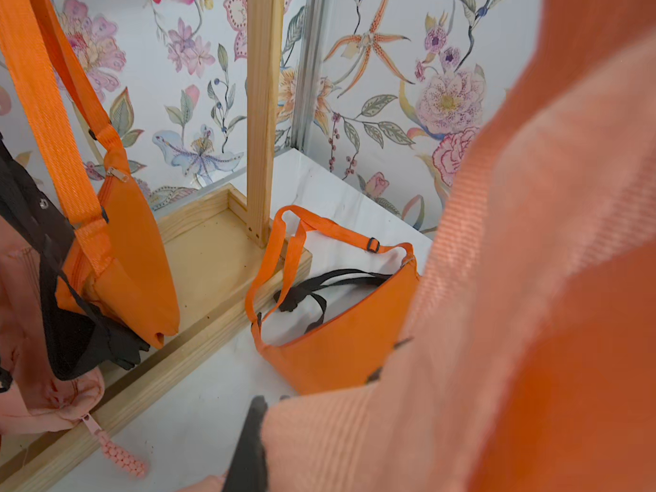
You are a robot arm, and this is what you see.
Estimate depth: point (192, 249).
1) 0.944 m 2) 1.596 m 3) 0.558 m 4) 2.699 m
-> 3
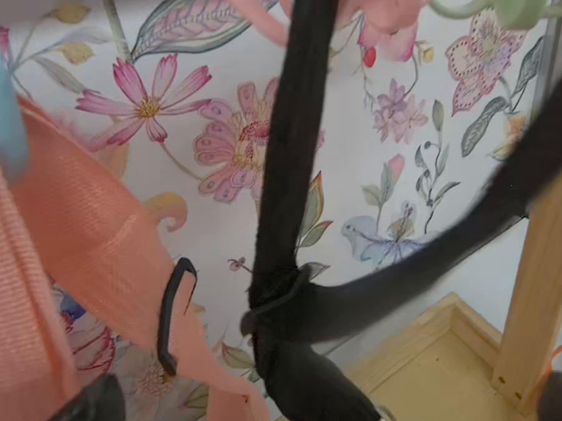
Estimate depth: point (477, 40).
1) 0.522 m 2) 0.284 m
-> 1
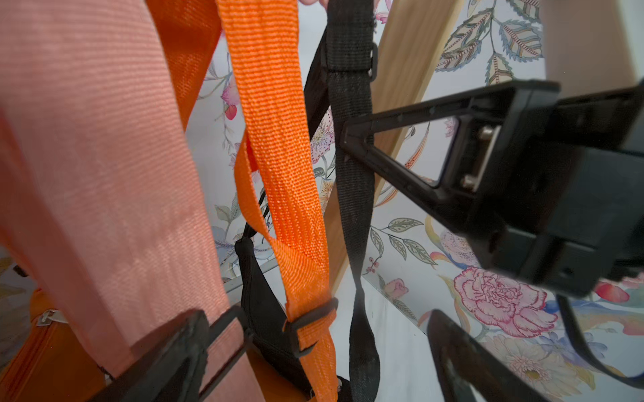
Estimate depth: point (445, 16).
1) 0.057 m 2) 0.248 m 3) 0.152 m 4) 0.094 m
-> 3
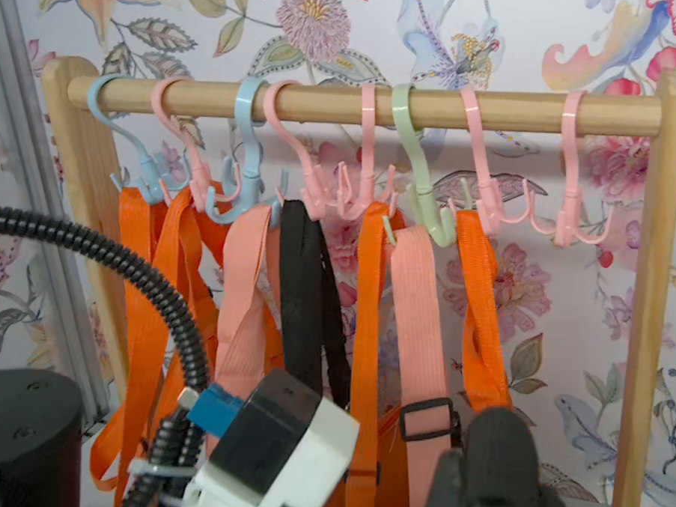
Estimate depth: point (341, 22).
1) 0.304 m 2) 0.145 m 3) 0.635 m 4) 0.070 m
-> 3
